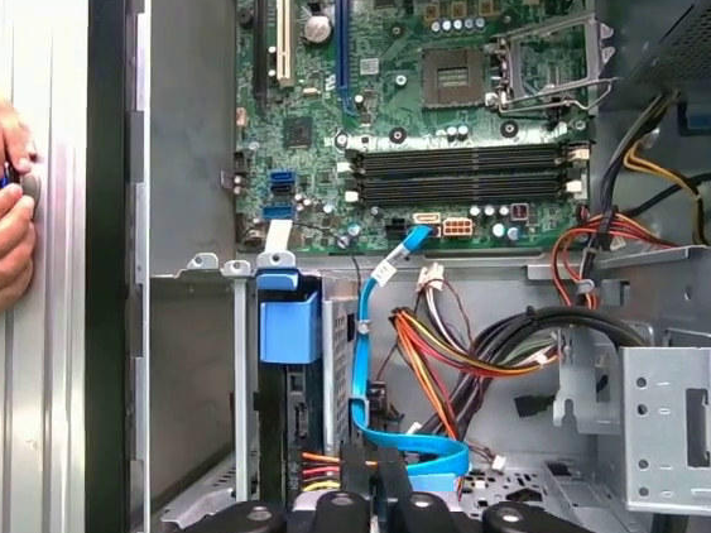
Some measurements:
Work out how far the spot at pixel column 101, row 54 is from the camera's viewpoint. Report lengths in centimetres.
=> 21.6 cm
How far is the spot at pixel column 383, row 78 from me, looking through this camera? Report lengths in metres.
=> 0.357 m
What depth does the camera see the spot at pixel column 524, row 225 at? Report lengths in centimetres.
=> 33.6 cm
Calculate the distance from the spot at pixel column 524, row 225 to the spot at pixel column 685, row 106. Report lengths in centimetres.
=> 12.8 cm
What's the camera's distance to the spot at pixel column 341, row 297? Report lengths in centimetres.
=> 26.1 cm
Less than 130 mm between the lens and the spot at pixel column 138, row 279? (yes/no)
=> No
